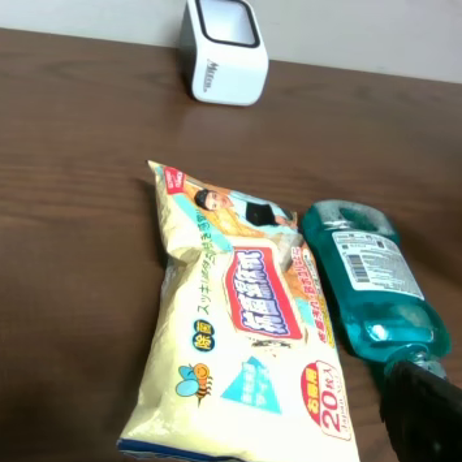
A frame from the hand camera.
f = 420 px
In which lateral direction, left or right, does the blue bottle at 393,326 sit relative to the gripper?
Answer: Right
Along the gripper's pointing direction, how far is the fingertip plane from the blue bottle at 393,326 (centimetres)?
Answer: 14.2 centimetres
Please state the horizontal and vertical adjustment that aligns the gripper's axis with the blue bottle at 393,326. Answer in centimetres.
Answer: Right 13.6 centimetres, down 9.6 centimetres
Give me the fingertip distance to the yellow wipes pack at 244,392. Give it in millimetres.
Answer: 110 millimetres
